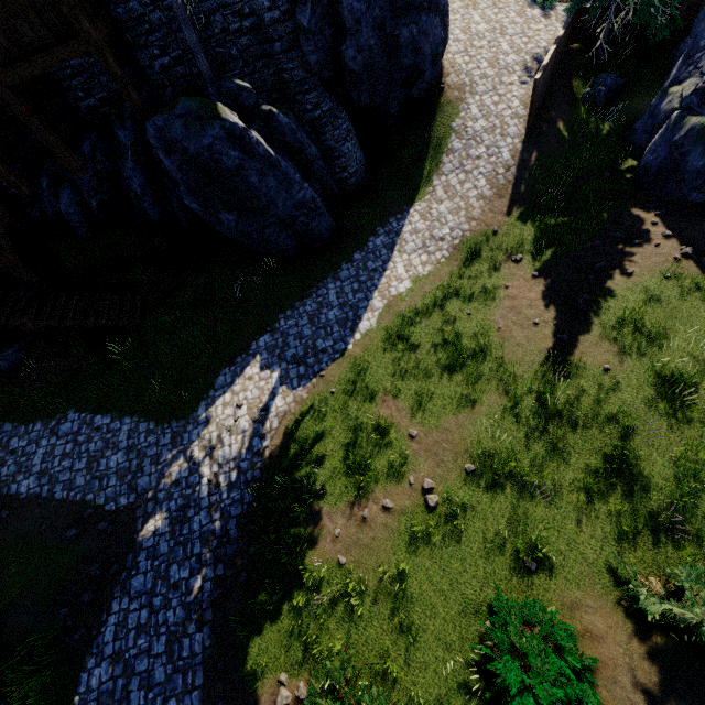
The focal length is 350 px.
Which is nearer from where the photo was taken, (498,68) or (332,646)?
(332,646)

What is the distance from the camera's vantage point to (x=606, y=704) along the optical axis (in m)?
6.55

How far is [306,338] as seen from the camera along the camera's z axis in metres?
12.7

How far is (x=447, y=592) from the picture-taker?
7973 millimetres

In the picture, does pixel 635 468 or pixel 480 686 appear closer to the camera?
pixel 480 686

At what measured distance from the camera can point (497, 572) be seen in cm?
795

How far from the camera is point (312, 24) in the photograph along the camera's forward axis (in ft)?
37.4

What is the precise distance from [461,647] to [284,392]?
7.95 meters

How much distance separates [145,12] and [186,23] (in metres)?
2.80

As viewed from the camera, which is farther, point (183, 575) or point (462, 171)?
point (462, 171)

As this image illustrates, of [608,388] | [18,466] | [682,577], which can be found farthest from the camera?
[18,466]

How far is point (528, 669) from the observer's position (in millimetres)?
6762

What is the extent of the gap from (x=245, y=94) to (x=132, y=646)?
1621 cm

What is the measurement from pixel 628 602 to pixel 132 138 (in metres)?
20.1

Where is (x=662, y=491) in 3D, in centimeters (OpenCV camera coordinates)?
(691, 311, 786)

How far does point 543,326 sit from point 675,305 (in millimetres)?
3425

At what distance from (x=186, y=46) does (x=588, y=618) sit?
19925mm

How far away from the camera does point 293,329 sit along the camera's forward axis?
13.1 metres

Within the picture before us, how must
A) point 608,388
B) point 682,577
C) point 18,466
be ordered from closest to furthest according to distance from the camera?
point 682,577 < point 608,388 < point 18,466

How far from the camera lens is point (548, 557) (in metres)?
7.87

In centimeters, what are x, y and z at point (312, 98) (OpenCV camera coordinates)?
(-156, -983, 1364)

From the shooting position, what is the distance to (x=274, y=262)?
15.3m

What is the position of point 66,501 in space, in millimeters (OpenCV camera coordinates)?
(-8990, 4694, 11086)
